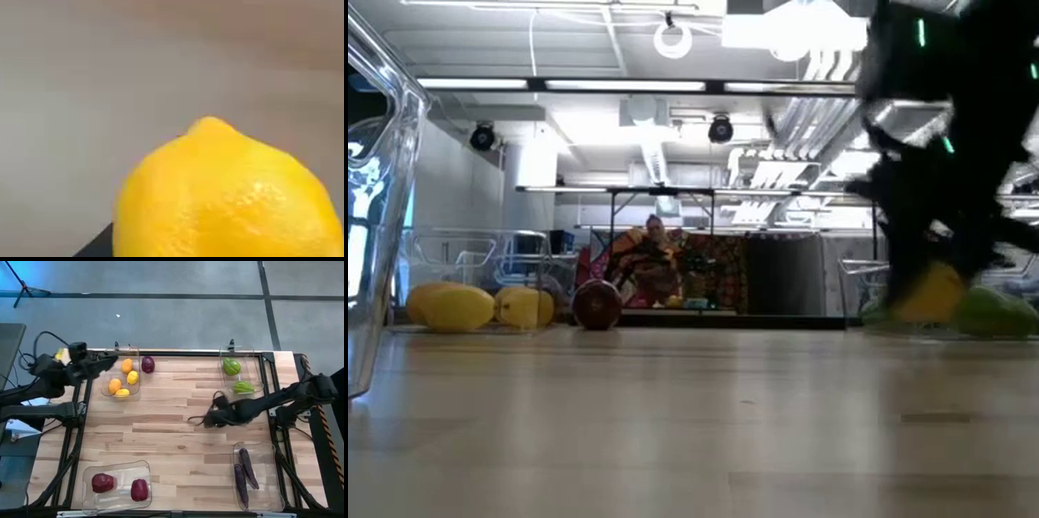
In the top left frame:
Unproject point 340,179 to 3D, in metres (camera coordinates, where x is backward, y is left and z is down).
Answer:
(-0.136, -0.052, 0.016)

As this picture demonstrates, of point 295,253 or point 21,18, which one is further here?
point 21,18

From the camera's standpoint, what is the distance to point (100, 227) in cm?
14.5

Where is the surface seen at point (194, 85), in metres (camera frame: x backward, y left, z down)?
(-0.147, -0.007, -0.014)

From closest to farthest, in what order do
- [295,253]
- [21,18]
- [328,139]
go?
[295,253] < [328,139] < [21,18]

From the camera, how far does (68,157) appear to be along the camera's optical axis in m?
0.15

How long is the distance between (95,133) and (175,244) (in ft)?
0.28

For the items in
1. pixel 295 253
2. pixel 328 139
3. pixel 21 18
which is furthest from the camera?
pixel 21 18

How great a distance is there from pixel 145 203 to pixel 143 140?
7.0cm

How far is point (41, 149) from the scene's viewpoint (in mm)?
152

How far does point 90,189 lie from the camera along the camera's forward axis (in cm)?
14.7

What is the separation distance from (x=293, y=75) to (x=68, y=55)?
0.07 metres

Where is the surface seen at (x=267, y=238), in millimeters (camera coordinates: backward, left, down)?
(-70, -15, 18)

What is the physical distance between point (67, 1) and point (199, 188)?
0.349ft

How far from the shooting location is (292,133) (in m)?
0.14

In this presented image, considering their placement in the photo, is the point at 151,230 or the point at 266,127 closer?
the point at 151,230

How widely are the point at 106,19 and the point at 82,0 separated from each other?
1.1cm

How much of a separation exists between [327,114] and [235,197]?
7.8cm

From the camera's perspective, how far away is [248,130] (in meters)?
0.14

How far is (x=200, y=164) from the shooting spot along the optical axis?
3.11 inches

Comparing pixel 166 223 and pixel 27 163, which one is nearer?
pixel 166 223

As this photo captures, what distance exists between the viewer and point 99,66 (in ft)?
0.50

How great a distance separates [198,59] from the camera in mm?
148
